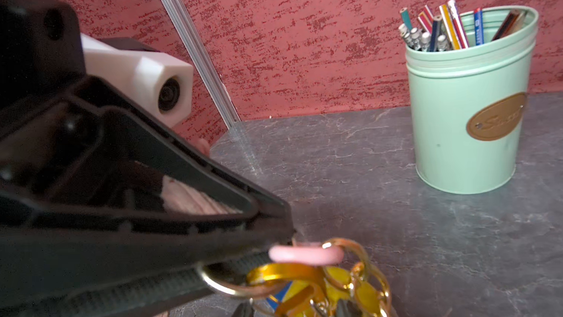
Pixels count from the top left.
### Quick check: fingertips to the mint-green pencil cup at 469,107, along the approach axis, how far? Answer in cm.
17.4 cm

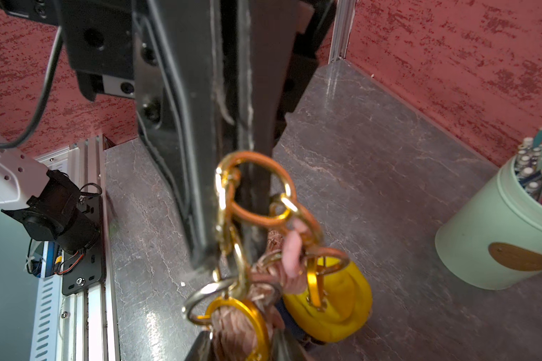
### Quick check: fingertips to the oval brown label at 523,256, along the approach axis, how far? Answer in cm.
15.7 cm

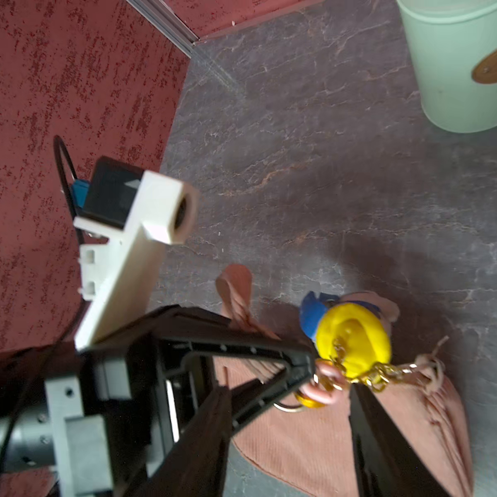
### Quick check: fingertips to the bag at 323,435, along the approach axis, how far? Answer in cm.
11.3 cm

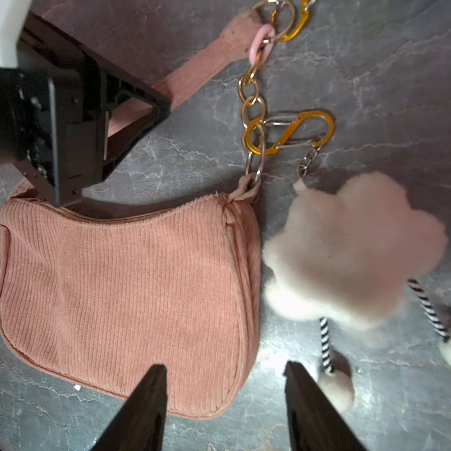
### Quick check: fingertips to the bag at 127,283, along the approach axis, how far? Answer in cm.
10.3 cm

